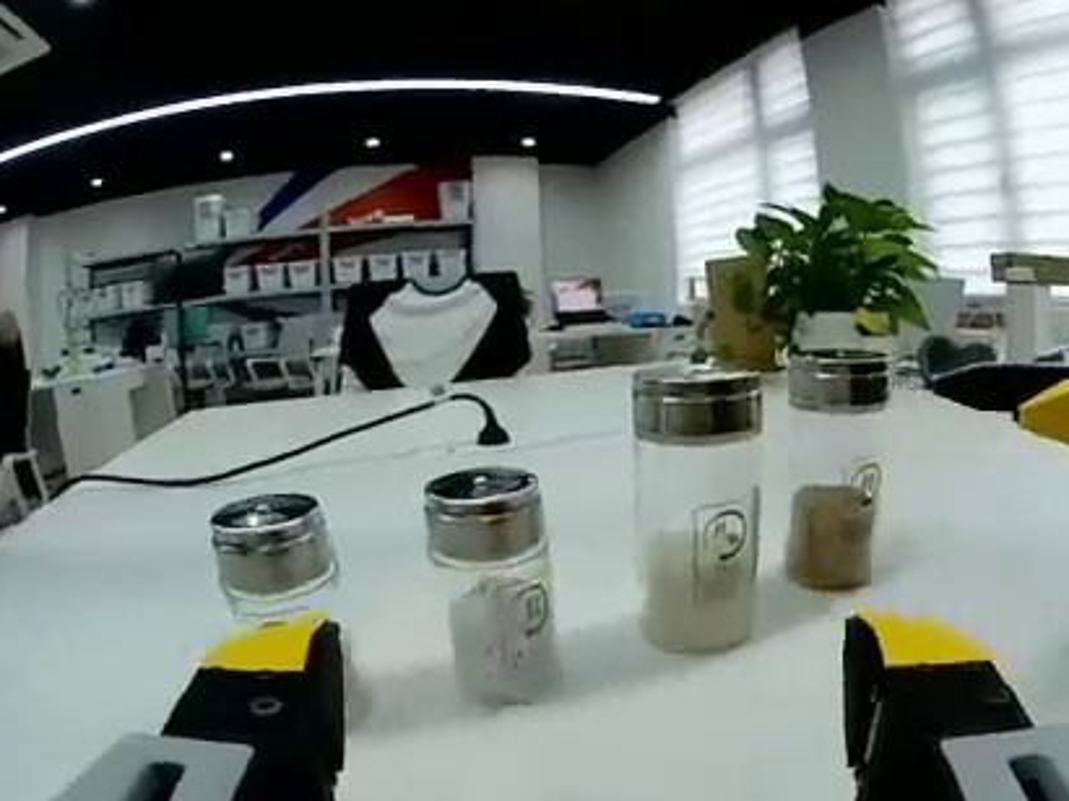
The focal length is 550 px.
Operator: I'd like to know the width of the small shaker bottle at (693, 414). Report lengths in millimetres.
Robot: 49
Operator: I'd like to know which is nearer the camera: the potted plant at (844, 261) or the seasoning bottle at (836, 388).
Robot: seasoning bottle
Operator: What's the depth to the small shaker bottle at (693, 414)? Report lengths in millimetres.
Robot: 204
